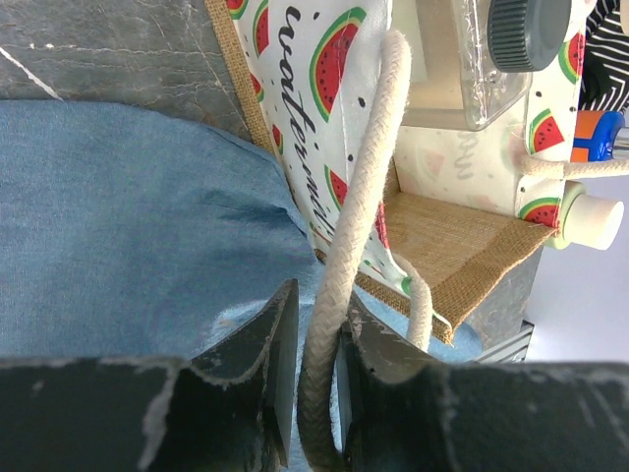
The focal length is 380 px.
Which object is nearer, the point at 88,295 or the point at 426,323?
the point at 426,323

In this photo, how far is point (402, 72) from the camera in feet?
0.363

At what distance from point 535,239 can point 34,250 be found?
0.303 meters

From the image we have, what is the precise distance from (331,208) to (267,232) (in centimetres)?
5.0

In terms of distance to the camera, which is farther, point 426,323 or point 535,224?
point 535,224

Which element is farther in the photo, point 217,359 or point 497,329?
point 497,329

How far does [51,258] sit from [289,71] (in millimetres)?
163

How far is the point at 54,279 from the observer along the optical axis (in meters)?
0.211

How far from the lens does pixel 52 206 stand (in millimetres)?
198

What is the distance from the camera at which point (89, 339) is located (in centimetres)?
22.4

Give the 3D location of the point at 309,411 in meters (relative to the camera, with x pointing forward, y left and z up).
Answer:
(0.096, 0.003, -0.044)

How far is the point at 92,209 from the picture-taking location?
21.0cm

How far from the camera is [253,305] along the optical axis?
20.6cm

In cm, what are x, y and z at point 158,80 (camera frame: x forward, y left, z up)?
(22.3, 9.4, 9.1)

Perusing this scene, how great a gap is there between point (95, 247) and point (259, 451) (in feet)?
0.647

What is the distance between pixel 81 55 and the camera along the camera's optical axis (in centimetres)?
19.7

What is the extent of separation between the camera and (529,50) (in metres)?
0.131

